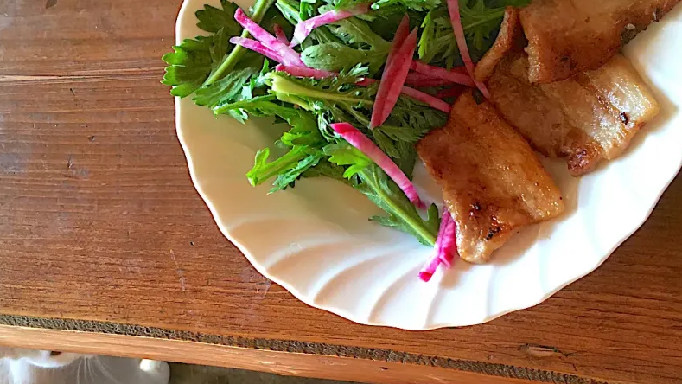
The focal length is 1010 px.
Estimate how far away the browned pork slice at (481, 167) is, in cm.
45.7
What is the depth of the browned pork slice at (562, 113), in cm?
45.2
